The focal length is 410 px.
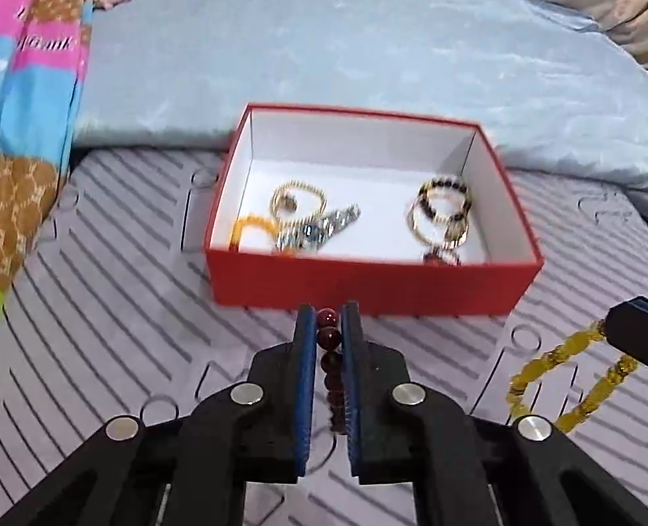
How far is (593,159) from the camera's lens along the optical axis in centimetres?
42.1

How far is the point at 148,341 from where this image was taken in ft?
0.870

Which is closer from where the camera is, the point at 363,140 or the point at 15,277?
the point at 15,277

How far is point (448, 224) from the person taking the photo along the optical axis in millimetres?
362

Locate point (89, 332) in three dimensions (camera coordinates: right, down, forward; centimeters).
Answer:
(-17.0, 5.5, 26.1)

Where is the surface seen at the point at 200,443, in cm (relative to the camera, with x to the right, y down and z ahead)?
(-2.2, 3.3, 6.5)

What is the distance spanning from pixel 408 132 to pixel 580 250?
21.4 centimetres

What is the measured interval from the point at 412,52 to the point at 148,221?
0.460 meters

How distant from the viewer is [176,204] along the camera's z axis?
35.2cm

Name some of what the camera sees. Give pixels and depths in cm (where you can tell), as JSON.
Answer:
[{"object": "bed", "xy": [115, 348], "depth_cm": 25.7}, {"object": "yellow bracelet", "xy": [559, 375]}, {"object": "red box", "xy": [373, 285], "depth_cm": 26.7}]

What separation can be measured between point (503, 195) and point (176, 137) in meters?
0.318

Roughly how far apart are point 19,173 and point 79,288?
17.3 centimetres

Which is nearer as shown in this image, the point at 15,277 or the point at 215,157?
the point at 15,277

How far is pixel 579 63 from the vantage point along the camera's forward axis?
26.77 inches

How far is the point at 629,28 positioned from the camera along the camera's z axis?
0.828 metres

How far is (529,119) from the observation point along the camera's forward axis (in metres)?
0.455

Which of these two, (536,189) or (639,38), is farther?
(639,38)

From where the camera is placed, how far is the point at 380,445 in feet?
0.230
